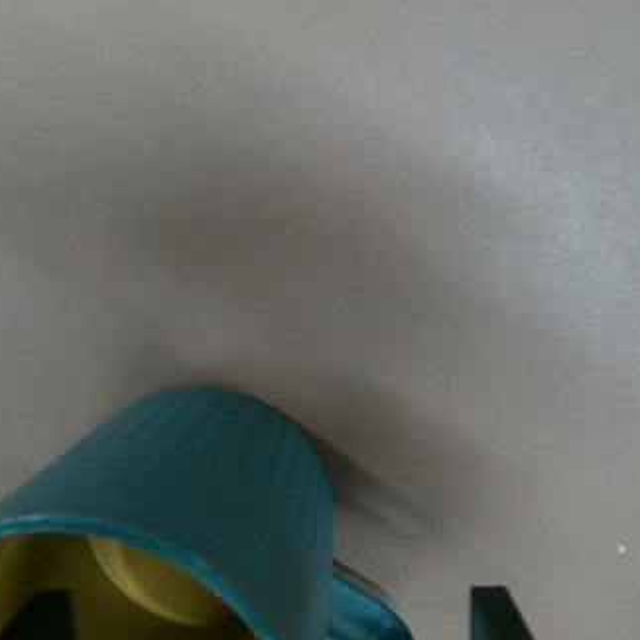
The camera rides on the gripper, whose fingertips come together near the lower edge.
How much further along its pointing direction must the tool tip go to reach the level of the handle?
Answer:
4.9 cm
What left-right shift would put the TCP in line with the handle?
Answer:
right: 2.4 cm
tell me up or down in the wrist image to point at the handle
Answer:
down
